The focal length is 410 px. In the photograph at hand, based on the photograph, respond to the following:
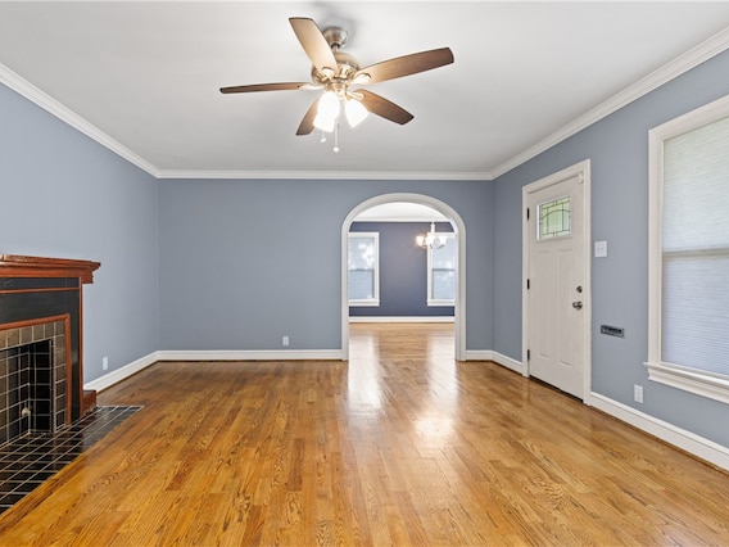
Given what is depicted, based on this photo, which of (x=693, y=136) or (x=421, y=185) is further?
(x=421, y=185)

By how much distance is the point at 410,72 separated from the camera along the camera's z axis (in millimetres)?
2222

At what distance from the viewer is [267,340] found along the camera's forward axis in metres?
5.61

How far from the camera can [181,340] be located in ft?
18.1

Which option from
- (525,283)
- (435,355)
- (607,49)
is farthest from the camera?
(435,355)

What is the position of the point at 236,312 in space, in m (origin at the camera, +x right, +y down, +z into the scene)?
(-1.77, 0.54, 5.57)

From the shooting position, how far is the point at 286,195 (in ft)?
18.4

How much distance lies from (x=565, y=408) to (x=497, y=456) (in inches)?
53.6

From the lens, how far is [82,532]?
5.92ft

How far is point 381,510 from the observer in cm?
204

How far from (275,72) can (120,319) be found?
3.25 meters

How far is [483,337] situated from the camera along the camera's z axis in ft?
19.1

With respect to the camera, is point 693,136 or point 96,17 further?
point 693,136

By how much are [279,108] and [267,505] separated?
2.93 metres

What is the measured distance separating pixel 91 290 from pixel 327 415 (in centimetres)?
260

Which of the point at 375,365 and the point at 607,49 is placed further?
the point at 375,365

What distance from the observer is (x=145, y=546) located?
1727 mm

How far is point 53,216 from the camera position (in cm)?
335

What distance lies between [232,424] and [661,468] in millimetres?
2904

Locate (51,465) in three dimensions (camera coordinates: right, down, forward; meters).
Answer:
(-1.90, 1.17, 2.40)

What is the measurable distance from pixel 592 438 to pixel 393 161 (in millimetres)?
3582

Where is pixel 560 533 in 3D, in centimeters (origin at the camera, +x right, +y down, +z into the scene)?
(89, 118, 190)

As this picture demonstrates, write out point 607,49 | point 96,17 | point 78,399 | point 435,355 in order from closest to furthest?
point 96,17, point 607,49, point 78,399, point 435,355
